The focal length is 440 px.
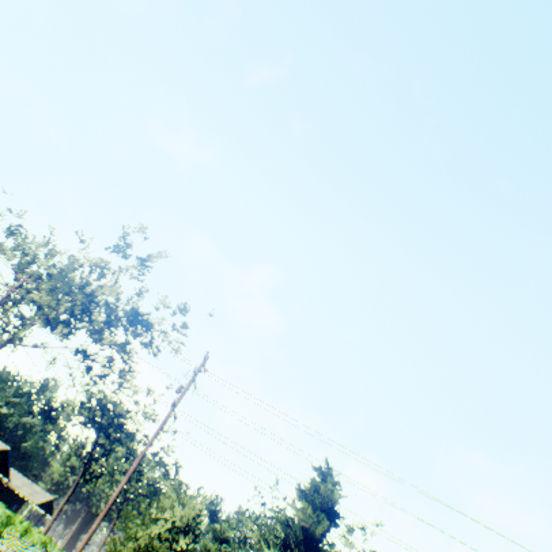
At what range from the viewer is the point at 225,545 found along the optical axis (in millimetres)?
65977

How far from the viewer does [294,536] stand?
4161 centimetres

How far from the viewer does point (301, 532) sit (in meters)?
41.9

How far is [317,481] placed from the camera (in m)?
44.9

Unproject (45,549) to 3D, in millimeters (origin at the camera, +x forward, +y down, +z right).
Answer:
(51839, 31558, -27077)

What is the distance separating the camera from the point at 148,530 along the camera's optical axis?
56.6 ft

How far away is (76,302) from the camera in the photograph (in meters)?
32.1

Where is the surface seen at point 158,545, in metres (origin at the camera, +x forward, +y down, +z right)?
(17.05, 10.09, -4.54)

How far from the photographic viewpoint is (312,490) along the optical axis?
43592 mm

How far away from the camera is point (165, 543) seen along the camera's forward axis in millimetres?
17250

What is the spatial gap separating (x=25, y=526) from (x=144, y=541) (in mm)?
46976

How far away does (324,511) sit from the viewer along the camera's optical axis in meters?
44.1

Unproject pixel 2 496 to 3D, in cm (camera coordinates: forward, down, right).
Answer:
(6932, 3448, -4356)
